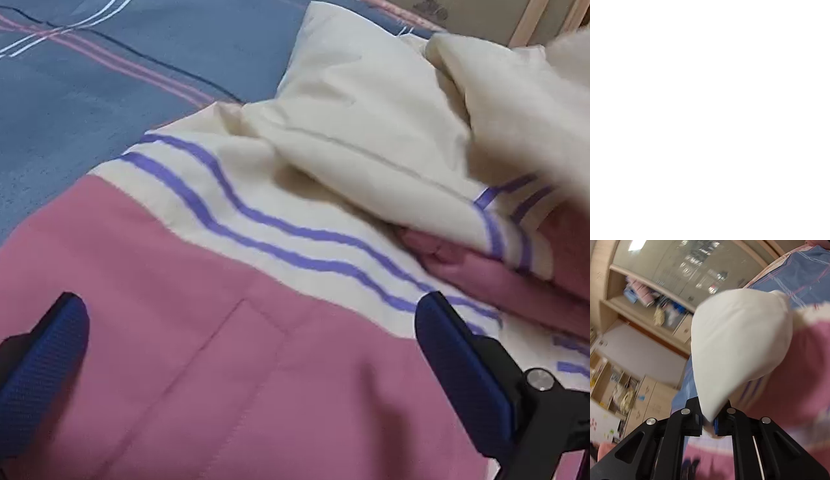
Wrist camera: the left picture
Prompt: what is the distance from camera to the point at [100, 45] minus the distance to the point at [297, 381]
Give it in mm. Digits only.
Response: 124

Prompt: I need to know which of the point at [396, 211] and the point at [81, 287] is farther from the camera.
Response: point at [396, 211]

Prompt: Could you estimate how far the point at [18, 2] is from the camera, in mm? Digits only.
Response: 273

Prompt: delta depth the point at [192, 8] vs the point at [451, 413], in mm? Digits only.
Response: 202

